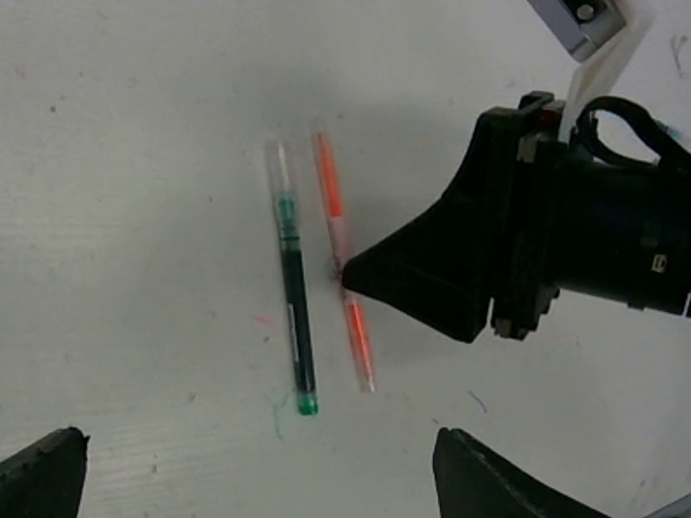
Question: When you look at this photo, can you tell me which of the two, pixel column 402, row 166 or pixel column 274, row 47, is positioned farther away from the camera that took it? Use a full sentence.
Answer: Of the pair pixel column 402, row 166 and pixel column 274, row 47, the one farther out is pixel column 402, row 166.

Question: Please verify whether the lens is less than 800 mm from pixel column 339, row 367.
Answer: Yes

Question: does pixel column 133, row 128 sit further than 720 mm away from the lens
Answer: No

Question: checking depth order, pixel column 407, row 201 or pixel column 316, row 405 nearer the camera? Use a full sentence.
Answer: Of pixel column 407, row 201 and pixel column 316, row 405, the one in front from the camera's view is pixel column 316, row 405.

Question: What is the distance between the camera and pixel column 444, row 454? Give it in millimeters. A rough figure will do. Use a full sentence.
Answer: The camera sees pixel column 444, row 454 at a depth of 136 mm.

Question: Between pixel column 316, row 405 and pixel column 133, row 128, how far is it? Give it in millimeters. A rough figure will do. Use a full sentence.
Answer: Pixel column 133, row 128 and pixel column 316, row 405 are 165 mm apart.

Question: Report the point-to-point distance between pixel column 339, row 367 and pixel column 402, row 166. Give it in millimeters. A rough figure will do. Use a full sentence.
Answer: The straight-line distance between pixel column 339, row 367 and pixel column 402, row 166 is 130 mm.

